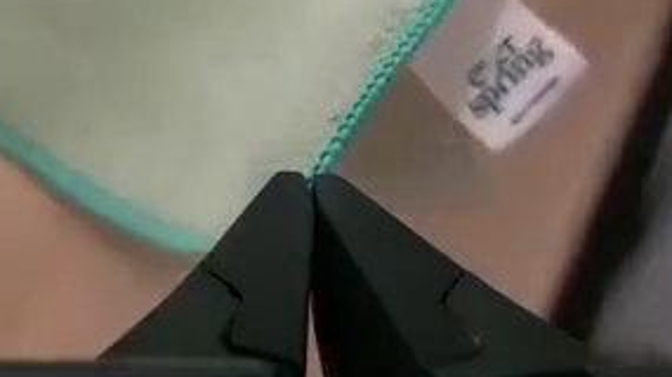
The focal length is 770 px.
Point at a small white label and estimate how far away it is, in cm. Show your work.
Pixel: (512, 74)
Edges: (451, 16), (543, 113)
Span in the image = √((543 - 451)² + (113 - 16)²) = 134 px
Real span ≈ 4.8 cm
Depth = focal length · real span / span in the image = 770 · 4.8 / 134 = 27.6 cm
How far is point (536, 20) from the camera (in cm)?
27.0
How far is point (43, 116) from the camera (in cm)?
20.3
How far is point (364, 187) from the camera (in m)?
0.235
